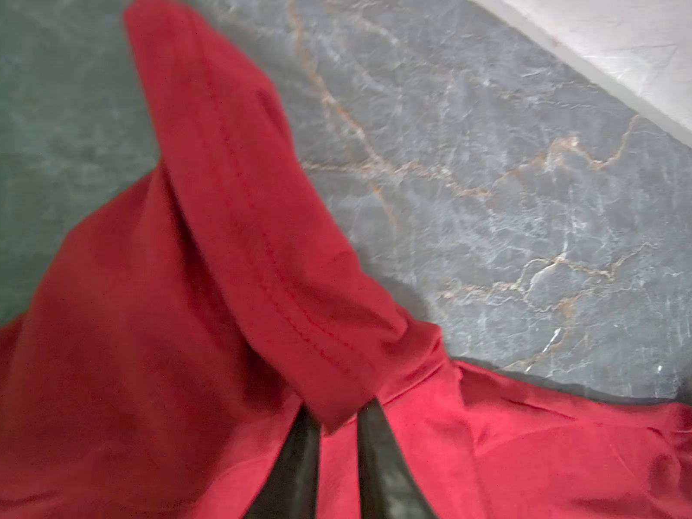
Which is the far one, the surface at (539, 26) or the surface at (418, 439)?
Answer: the surface at (539, 26)
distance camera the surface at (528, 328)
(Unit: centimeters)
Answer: approx. 16.0 centimeters
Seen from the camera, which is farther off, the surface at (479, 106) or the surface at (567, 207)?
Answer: the surface at (567, 207)
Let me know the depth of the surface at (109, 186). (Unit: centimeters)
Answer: approx. 8.9 centimeters
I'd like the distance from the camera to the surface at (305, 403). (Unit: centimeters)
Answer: approx. 8.4 centimeters
